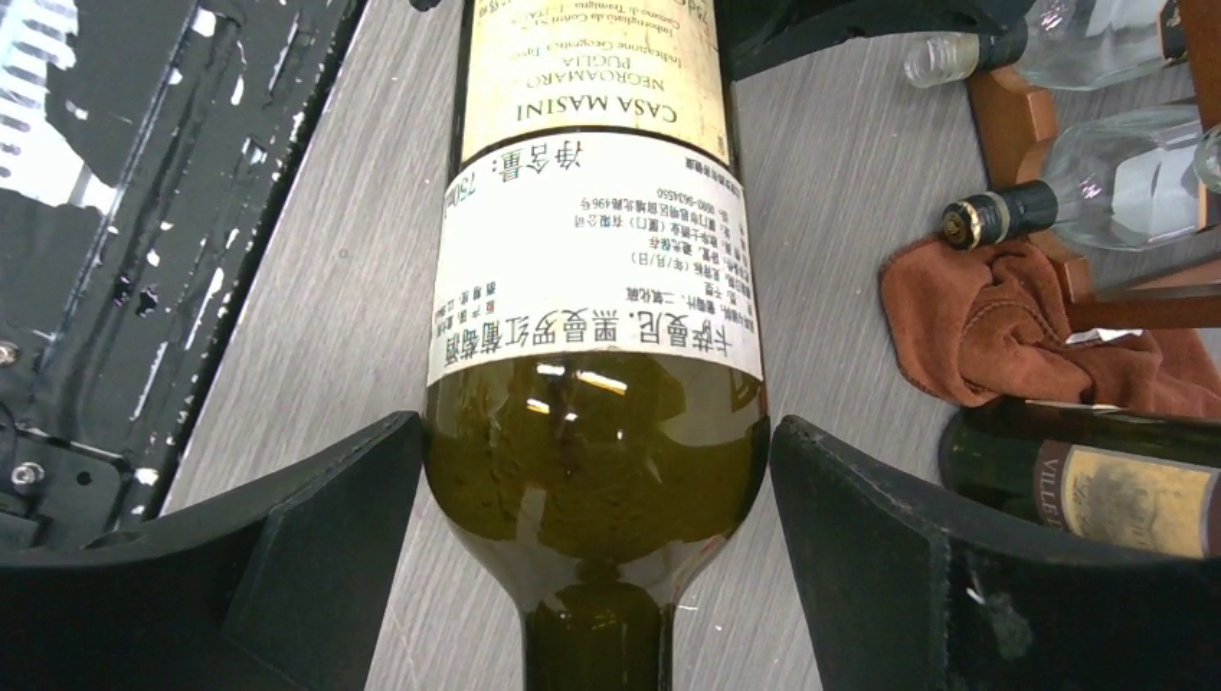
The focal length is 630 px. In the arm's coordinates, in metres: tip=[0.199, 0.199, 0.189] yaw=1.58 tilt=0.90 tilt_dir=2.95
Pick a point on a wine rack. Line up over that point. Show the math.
Wine rack: pixel (1172, 301)
Going straight down, the gripper lands at: (590, 428)
Offset right in the picture: about 0.302 m
Offset up in the picture: about 0.043 m
Picture right, in the arm's axes = (cos(yaw), sin(yaw)) = (cos(1.58), sin(1.58)) = (-0.009, 1.000)
Picture up, in the arm's axes = (-sin(yaw), cos(yaw)) = (-1.000, -0.009)
Move = offset right * picture right + offset up * picture up = 0.302 * (-0.009, 1.000) + 0.043 * (-1.000, -0.009) = (-0.046, 0.302) m
Target = tip + move = (0.199, 0.199) + (-0.046, 0.302) = (0.153, 0.501) m
Length of the move = sqrt((-0.046)^2 + 0.302^2) = 0.305 m
Lined up before the move (within 0.02 m)? 0.305 >= 0.02, so no
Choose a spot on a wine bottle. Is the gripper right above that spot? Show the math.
Wine bottle: pixel (1120, 197)
Going straight down, the gripper lands at: (590, 428)
Offset right in the picture: about 0.317 m
Offset up in the picture: about 0.101 m
Picture right, in the arm's axes = (cos(yaw), sin(yaw)) = (cos(1.58), sin(1.58)) = (-0.009, 1.000)
Picture up, in the arm's axes = (-sin(yaw), cos(yaw)) = (-1.000, -0.009)
Move = offset right * picture right + offset up * picture up = 0.317 * (-0.009, 1.000) + 0.101 * (-1.000, -0.009) = (-0.104, 0.316) m
Target = tip + move = (0.199, 0.199) + (-0.104, 0.316) = (0.095, 0.515) m
Length of the move = sqrt((-0.104)^2 + 0.316^2) = 0.333 m
Lined up (within 0.02 m)? 0.333 >= 0.02, so no
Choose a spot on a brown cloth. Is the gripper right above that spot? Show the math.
Brown cloth: pixel (972, 303)
Going straight down, the gripper lands at: (590, 428)
Offset right in the picture: about 0.260 m
Offset up in the picture: about 0.048 m
Picture right, in the arm's axes = (cos(yaw), sin(yaw)) = (cos(1.58), sin(1.58)) = (-0.009, 1.000)
Picture up, in the arm's axes = (-sin(yaw), cos(yaw)) = (-1.000, -0.009)
Move = offset right * picture right + offset up * picture up = 0.260 * (-0.009, 1.000) + 0.048 * (-1.000, -0.009) = (-0.050, 0.260) m
Target = tip + move = (0.199, 0.199) + (-0.050, 0.260) = (0.149, 0.459) m
Length of the move = sqrt((-0.050)^2 + 0.260^2) = 0.265 m
Lined up (within 0.02 m)? 0.265 >= 0.02, so no
